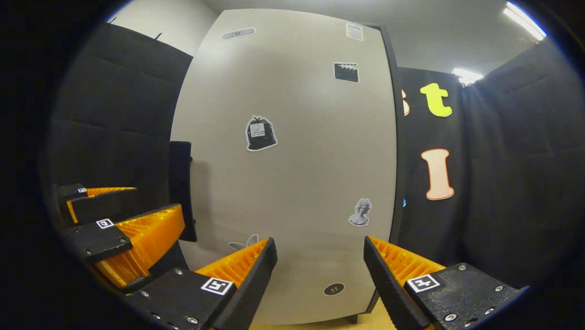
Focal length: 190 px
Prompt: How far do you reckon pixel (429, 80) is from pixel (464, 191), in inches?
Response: Looks like 33.6 inches.

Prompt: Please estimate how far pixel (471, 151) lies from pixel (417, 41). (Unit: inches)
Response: Roughly 46.8 inches.

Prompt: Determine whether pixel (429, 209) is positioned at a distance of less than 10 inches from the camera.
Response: no

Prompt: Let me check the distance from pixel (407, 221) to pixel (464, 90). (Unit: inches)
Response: Approximately 42.3 inches.

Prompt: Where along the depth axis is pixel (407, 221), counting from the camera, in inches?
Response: Its depth is about 27.5 inches.

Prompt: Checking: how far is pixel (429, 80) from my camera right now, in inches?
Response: It's 32.7 inches away.

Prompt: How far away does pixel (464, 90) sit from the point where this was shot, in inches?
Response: Maybe 27.3 inches.

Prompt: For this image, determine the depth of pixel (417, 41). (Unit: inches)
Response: That's 35.9 inches.

